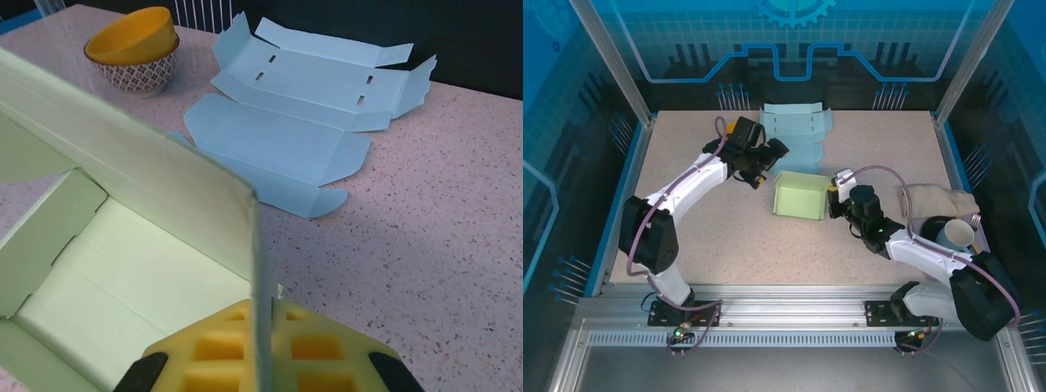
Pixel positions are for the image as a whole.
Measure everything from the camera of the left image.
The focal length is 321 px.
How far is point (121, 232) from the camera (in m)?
0.217
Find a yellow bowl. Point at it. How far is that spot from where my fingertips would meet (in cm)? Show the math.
Where the fingertips would meet: pixel (267, 318), depth ≈ 9.3 cm
Yellow bowl: pixel (135, 45), depth ≈ 35.3 cm
Forward = object depth - fingertip depth = 35.3 - 9.3 = 26.0 cm
Right of the fingertips ≈ -14.3 cm
Down from the fingertips ≈ -20.6 cm
Distance = sqrt(forward^2 + right^2 + down^2) = sqrt(26.0^2 + (-14.3)^2 + (-20.6)^2) = 36.1 cm
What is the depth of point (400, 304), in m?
0.242
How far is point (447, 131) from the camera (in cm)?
37.9
